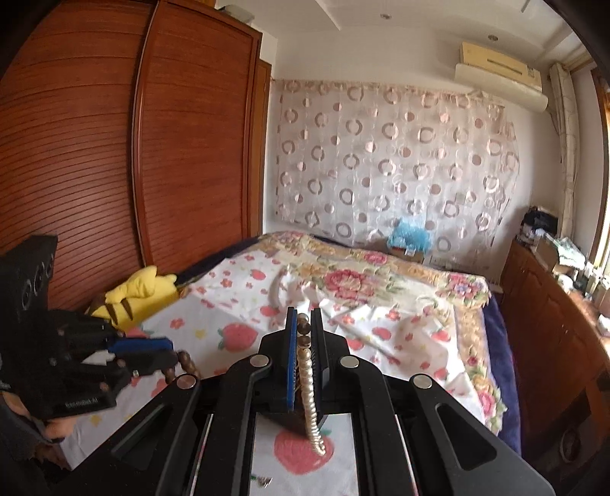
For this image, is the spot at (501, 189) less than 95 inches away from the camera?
Yes.
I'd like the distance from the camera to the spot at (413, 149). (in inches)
64.9 inches.
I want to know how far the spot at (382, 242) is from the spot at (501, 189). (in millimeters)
1228 millimeters.
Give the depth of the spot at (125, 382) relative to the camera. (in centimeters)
11.2 centimeters.
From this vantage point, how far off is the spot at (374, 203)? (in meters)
1.976 meters.
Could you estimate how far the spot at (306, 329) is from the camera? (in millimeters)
105 millimeters.
